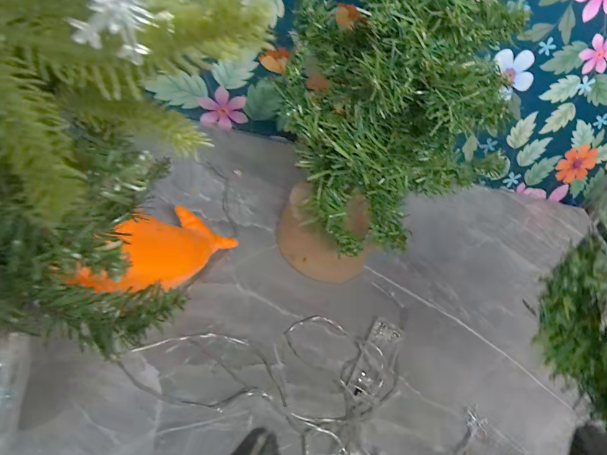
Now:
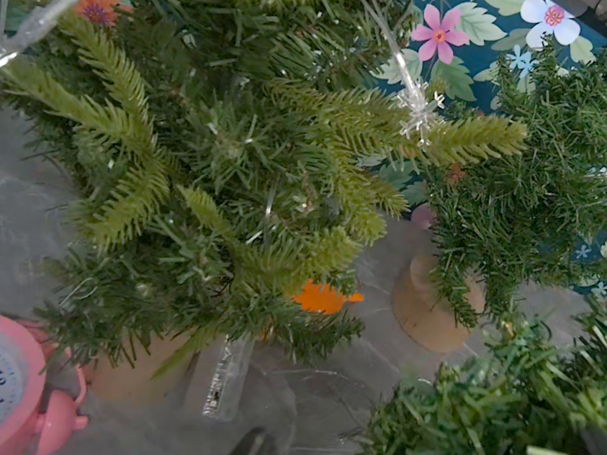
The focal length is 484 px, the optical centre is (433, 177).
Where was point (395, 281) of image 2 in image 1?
[279, 215]
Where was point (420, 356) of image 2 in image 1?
[314, 291]
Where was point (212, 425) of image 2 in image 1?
[41, 435]
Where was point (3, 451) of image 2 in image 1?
out of view
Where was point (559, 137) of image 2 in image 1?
[420, 22]
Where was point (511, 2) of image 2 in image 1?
out of view
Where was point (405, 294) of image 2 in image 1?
[288, 228]
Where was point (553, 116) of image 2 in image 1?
out of view
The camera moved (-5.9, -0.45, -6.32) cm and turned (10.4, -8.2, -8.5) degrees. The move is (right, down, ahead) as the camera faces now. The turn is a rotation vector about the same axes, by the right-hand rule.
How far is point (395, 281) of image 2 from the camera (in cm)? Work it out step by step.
In image 1: (279, 215)
Lens distortion: small
With the camera's turn undone = (279, 215) rotated by (-10.4, 8.2, 8.5) degrees = (339, 284)
Parallax in x = 339 - 395 = -56 px
Pixels from centre = 339 - 433 = -94 px
Depth = (focal length × move right - pixels from centre × move ahead) / parallax = (484 × (-5.9) - (-94) × (-6.32)) / (-56) = (-2855.6 - 594.08) / (-56) = -3449.68 / (-56) = 61.6 cm
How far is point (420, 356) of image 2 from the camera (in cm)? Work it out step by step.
In image 1: (314, 291)
Lens distortion: small, but non-square pixels can throw off triangulation
Depth by eye ≈ 55.1 cm
